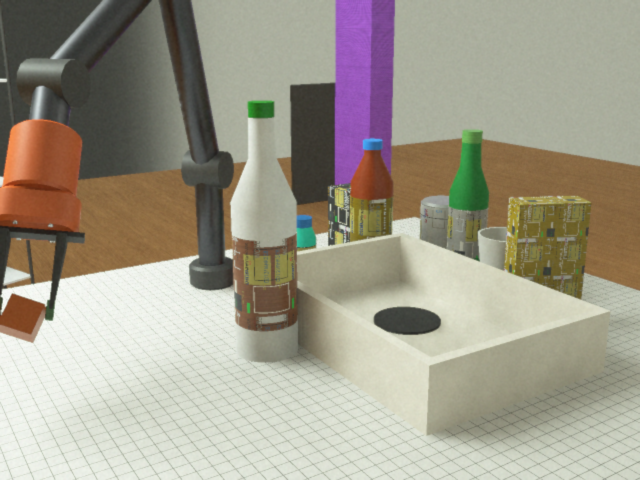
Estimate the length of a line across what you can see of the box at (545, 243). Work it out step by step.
Real size ≈ 10.1 cm
Endpoints: (506, 240), (586, 248)
Size in the image = √((586 - 506)² + (248 - 240)²) = 80 px
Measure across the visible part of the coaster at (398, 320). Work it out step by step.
Real size ≈ 8.9 cm
Endpoints: (373, 320), (440, 320)
Size in the image = 440 - 373 = 67 px
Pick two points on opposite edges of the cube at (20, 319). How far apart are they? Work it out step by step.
Real size ≈ 4.2 cm
Endpoints: (15, 337), (28, 298)
Size in the image = √((28 - 15)² + (337 - 298)²) = 41 px
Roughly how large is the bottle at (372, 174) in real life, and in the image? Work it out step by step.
Real size ≈ 15.0 cm
Endpoints: (372, 139), (372, 237)
Size in the image = 237 - 139 = 98 px
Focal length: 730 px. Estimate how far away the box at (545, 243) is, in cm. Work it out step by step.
Depth = focal length · real size / size in the image = 730 · 10.1 / 80 = 92.2 cm
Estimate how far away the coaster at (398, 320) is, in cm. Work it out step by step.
Depth = focal length · real size / size in the image = 730 · 8.9 / 67 = 97.0 cm
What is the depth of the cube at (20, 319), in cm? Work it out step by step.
Depth = focal length · real size / size in the image = 730 · 4.2 / 41 = 74.8 cm
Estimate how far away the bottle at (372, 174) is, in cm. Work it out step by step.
Depth = focal length · real size / size in the image = 730 · 15.0 / 98 = 111.7 cm
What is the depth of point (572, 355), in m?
0.800
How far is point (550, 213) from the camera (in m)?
0.918
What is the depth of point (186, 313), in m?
1.013
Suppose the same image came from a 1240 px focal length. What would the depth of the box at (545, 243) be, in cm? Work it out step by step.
Depth = focal length · real size / size in the image = 1240 · 10.1 / 80 = 156.6 cm
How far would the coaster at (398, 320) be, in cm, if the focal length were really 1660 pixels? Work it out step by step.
Depth = focal length · real size / size in the image = 1660 · 8.9 / 67 = 220.5 cm
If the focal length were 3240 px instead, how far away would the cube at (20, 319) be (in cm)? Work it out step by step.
Depth = focal length · real size / size in the image = 3240 · 4.2 / 41 = 331.9 cm
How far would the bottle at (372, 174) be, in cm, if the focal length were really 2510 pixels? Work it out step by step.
Depth = focal length · real size / size in the image = 2510 · 15.0 / 98 = 384.2 cm
